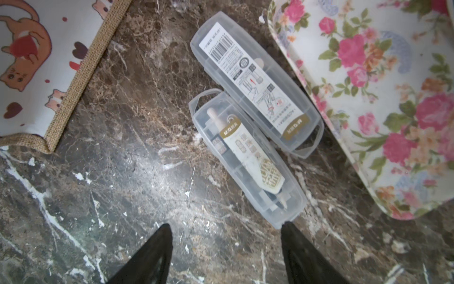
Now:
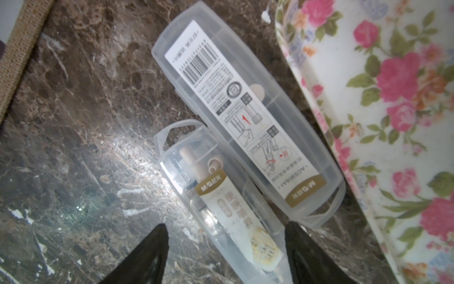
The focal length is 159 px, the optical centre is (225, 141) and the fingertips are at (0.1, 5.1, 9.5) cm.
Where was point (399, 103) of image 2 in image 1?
[355, 67]
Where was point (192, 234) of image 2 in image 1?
[215, 180]
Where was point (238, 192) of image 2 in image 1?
[250, 134]
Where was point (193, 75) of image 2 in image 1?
[217, 55]
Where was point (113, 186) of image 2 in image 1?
[156, 146]
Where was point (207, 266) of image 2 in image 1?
[227, 206]
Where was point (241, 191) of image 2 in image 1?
[252, 133]
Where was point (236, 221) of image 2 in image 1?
[249, 155]
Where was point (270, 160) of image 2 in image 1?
[270, 107]
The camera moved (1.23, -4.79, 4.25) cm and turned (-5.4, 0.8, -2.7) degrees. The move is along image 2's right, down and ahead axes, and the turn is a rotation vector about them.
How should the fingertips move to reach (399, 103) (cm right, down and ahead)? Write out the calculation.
Same point in image 1: (355, 67)
Lens distortion: small, but non-square pixels can throw off triangulation
Depth by eye ≈ 9.5 cm
Right of the camera ≈ 10.5 cm
Down from the camera ≈ -2.1 cm
Offset = (right, down, depth) − fingertips = (10.5, -2.1, 9.5) − (0.1, 5.1, 9.5) = (10.4, -7.2, 0.0) cm
If I closed now, would that point be between the fingertips? no
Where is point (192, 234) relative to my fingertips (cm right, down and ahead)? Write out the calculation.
Same point in image 1: (215, 180)
Lens distortion: small
Corrected for the turn = (215, 180) rotated by (5.4, -0.8, 2.7) degrees = (212, 164)
Disparity in y = 164 − 234 = -70 px
Pixels from centre = 164 − 141 = 23 px
Depth = (focal length × move down − pixels from centre × move ahead) / disparity = (159 × (-4.79) − 23 × 4.25) / (-70) = (-761.61 − 97.75) / (-70) = -859.36 / (-70) = 12.3 cm
Right of the camera ≈ -2.6 cm
Down from the camera ≈ 6.7 cm
Offset = (right, down, depth) − fingertips = (-2.6, 6.7, 12.3) − (0.1, 5.1, 9.5) = (-2.7, 1.6, 2.8) cm
If I closed now, would that point be between the fingertips? no
